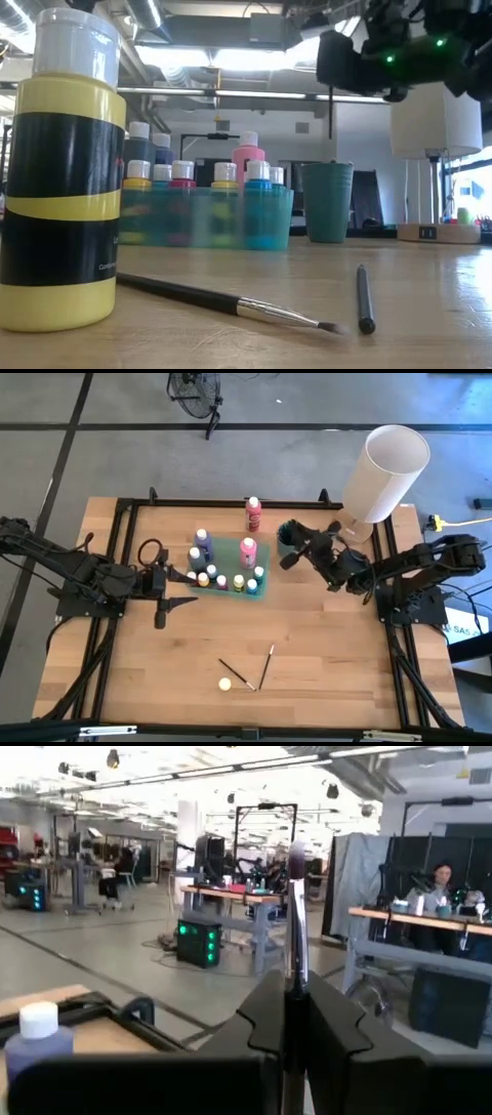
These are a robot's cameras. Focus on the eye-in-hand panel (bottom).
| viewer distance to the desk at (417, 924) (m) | 2.57 |
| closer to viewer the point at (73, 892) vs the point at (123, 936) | point at (123, 936) |
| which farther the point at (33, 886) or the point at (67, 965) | point at (33, 886) |
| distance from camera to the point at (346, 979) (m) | 3.18 |
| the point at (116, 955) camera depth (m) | 3.84 |
